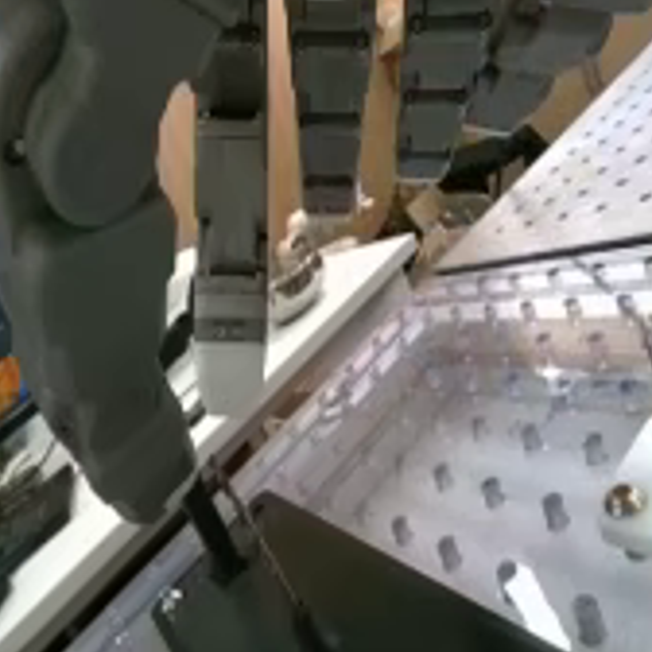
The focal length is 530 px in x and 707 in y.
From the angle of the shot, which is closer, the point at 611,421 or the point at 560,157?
the point at 611,421

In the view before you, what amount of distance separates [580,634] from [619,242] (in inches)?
7.58

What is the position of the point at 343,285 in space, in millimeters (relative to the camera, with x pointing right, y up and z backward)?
(24, 43, -758)

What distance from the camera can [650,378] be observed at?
19.2 cm

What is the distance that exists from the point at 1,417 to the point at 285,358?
48.5 cm

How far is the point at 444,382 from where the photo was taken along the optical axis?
0.268 meters

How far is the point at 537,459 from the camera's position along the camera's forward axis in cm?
19.1

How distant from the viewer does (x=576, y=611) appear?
0.138 m

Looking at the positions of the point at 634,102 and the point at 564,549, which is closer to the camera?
the point at 564,549

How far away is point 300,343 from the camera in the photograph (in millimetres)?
668

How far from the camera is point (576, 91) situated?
265.8 centimetres

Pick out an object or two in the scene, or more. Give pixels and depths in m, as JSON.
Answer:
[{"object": "black plate", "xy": [370, 650], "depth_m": 0.152}, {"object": "thin metal rod", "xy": [285, 587], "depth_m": 0.159}]

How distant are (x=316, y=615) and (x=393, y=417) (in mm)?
109

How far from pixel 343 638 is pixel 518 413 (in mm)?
103

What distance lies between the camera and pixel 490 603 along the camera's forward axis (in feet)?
0.511

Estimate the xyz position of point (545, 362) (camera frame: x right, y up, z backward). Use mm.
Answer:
(94, -12, -234)

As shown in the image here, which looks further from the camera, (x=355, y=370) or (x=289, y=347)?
(x=289, y=347)

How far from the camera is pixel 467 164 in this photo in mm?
2440
